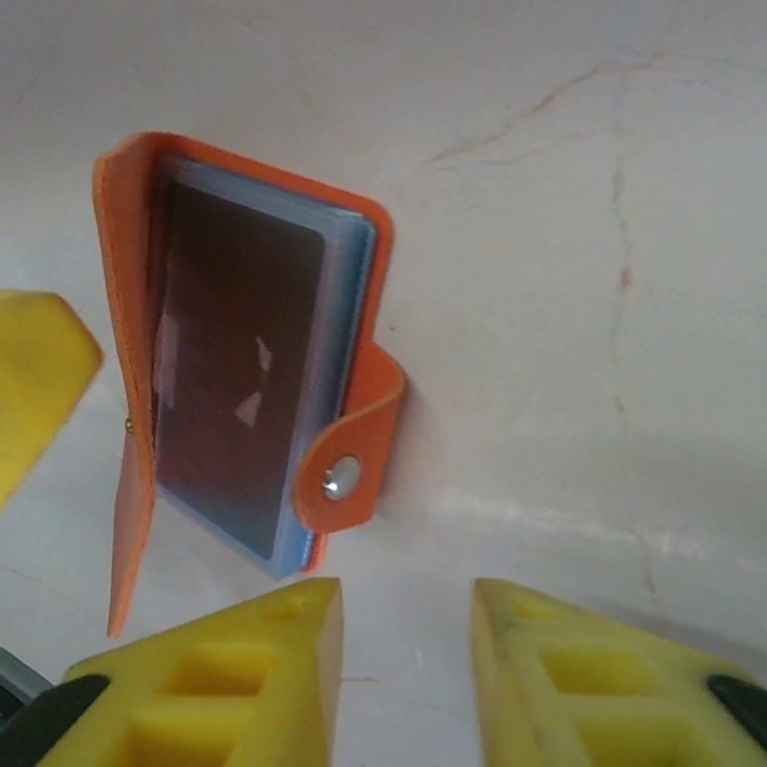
[INFO] distance, fingertips to the dark card near 234,368: 8 cm
